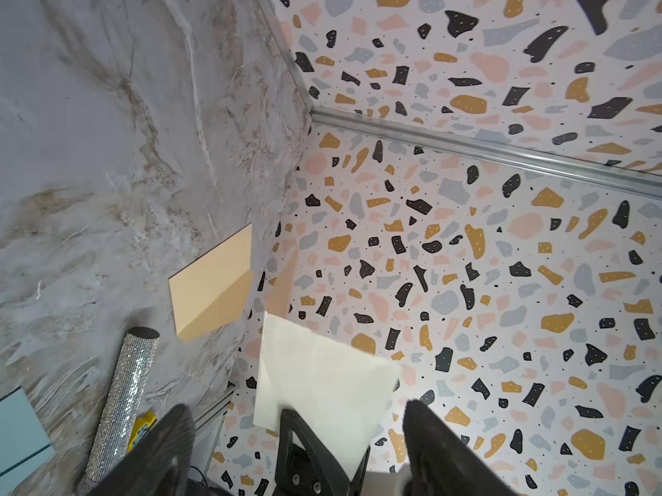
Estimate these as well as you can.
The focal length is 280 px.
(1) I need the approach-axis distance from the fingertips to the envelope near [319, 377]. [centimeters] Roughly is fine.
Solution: Approx. 8 centimeters.
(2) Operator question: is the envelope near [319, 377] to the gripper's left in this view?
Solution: No.
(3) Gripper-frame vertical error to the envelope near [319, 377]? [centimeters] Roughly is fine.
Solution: Down: 8 centimeters.
